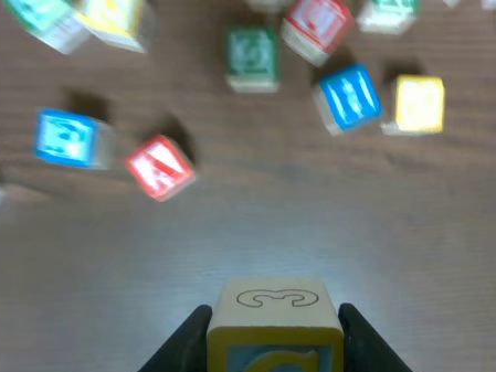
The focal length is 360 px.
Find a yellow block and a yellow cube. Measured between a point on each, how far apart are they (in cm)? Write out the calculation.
Yellow block: at (419, 88), depth ≈ 22.6 cm
Yellow cube: at (119, 20), depth ≈ 21.2 cm
Difference in the image plane ≈ 18.7 cm
Depth difference = 22.6 − 21.2 = 1.4 cm
Total distance = √(difference in the image plane² + depth difference²) = √(18.7² + 1.4²) = 18.8 cm
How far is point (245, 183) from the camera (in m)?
0.256
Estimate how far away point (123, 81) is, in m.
0.244
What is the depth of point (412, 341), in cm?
27.4
